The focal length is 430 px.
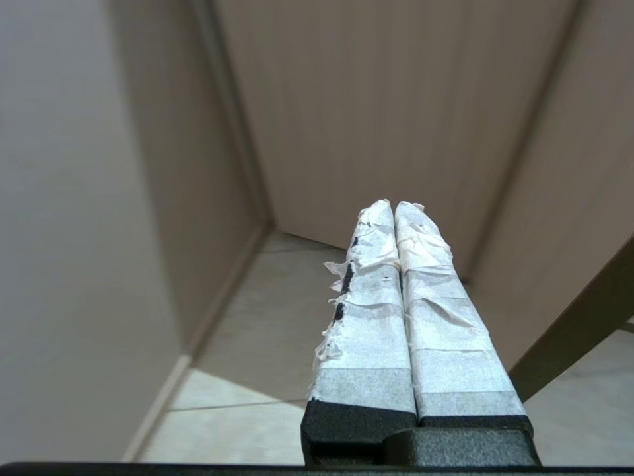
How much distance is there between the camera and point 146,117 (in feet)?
1.897

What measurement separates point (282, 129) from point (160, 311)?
358 mm

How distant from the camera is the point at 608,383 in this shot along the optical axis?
76.2cm

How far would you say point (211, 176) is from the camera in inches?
29.59

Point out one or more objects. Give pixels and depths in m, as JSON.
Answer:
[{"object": "tiled floor", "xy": [250, 330], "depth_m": 0.889}]

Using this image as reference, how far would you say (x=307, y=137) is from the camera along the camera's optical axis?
0.679 meters

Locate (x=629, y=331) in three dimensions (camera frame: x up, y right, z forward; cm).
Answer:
(-19.3, 64.6, 81.7)

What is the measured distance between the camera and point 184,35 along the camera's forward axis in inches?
23.57

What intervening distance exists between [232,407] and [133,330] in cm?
24.8

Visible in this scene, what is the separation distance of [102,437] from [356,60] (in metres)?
0.649

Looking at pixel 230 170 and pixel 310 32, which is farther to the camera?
pixel 230 170

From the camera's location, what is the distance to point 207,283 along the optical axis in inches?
33.30

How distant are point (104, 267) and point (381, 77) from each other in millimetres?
432

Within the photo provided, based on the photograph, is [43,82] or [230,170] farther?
[230,170]

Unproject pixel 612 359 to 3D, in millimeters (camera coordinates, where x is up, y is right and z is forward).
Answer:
(-241, 586, 787)

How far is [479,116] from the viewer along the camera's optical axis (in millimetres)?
523

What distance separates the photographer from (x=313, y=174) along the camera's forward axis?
2.481 ft

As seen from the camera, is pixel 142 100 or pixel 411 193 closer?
pixel 142 100
